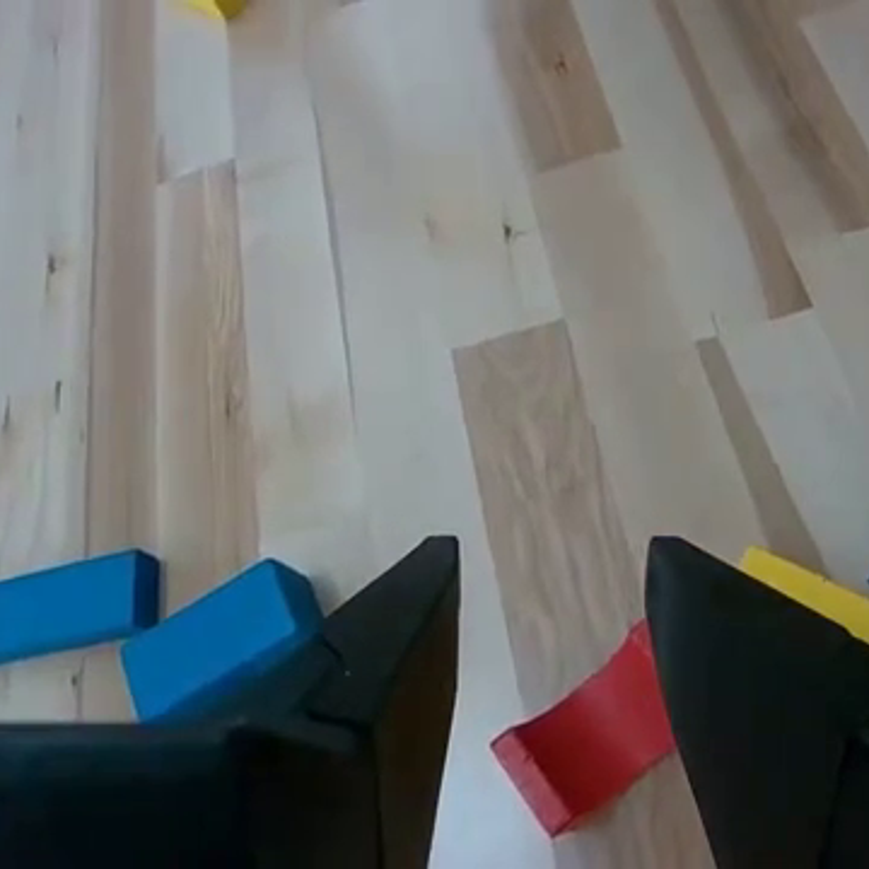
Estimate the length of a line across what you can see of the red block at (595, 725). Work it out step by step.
Physical size ≈ 3.0 cm
Endpoints: (570, 694), (638, 779)
Apparent size = √((638 - 570)² + (779 - 694)²) = 109 px
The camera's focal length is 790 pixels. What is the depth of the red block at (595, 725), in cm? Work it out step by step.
Distance from the camera = focal length × physical size / apparent size = 790 × 3.0 / 109 = 21.7 cm
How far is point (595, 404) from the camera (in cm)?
28.6
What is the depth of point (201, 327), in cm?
34.7
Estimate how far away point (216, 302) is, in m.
0.350
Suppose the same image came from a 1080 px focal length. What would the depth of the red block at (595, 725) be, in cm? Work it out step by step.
Distance from the camera = focal length × physical size / apparent size = 1080 × 3.0 / 109 = 29.7 cm
